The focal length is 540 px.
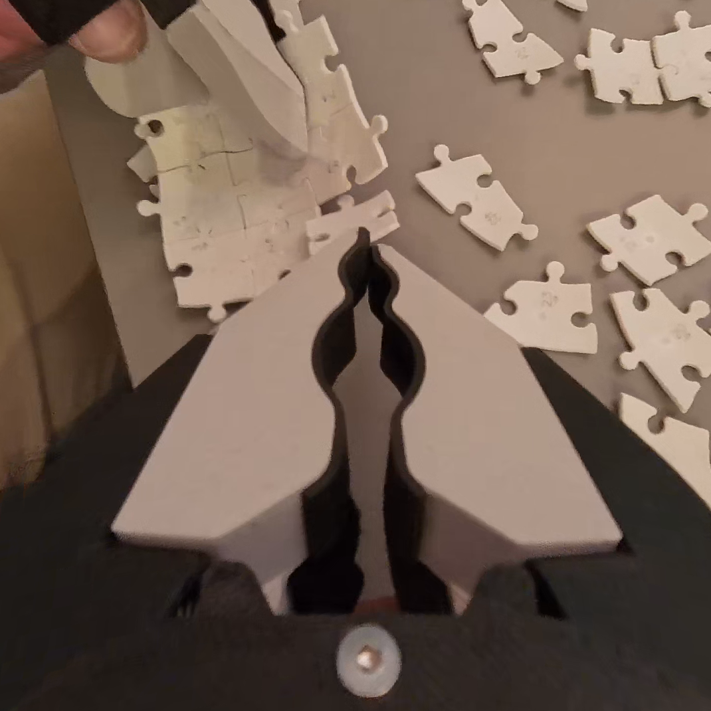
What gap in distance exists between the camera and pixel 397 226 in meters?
0.18

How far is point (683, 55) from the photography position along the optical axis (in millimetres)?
184

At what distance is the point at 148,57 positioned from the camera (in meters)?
0.15

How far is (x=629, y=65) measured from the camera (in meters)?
0.18

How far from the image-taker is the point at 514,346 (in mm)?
94

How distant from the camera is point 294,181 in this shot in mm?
185

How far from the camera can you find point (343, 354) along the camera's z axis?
110 millimetres

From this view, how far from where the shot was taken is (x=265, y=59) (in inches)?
5.79

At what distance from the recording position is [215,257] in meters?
0.19
